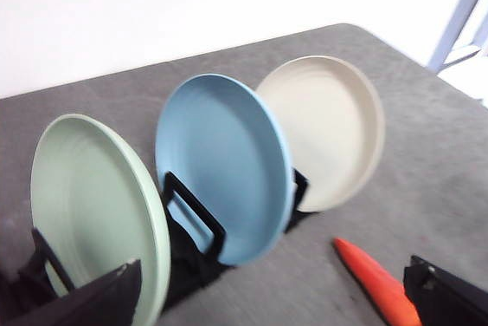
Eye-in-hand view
How do I reposition the tool tip sideways and up or down so it's aimed at the carrot? No need to be exact.

13 centimetres right and 19 centimetres down, roughly.

my fingertips and the blue plate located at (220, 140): how far apart? No need to be exact.

32 centimetres.

Along the line the hand is pointing, how far ahead of the fingertips does the carrot lie? No need to be exact.

27 centimetres or so.

